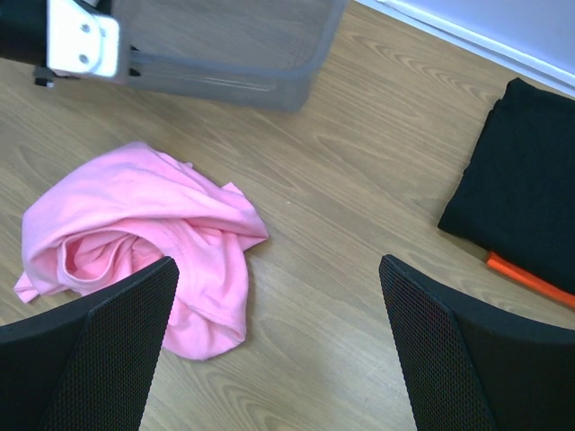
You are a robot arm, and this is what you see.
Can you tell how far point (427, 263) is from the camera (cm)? 37 centimetres
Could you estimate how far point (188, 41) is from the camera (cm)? 50 centimetres
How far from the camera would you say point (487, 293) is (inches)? 14 inches
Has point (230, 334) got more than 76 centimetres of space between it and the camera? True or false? false
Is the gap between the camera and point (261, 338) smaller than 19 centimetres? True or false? false
